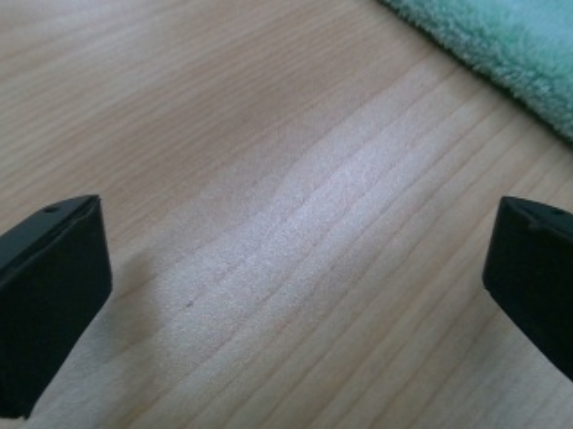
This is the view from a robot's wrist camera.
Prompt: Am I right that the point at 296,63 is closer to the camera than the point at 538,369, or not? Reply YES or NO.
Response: NO.

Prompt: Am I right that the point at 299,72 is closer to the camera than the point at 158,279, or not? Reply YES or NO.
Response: NO.

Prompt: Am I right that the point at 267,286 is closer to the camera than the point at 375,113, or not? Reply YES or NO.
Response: YES.

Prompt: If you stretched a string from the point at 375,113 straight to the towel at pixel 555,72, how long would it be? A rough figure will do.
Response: 60 mm.

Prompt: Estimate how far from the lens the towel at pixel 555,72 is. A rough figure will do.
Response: 130 mm.

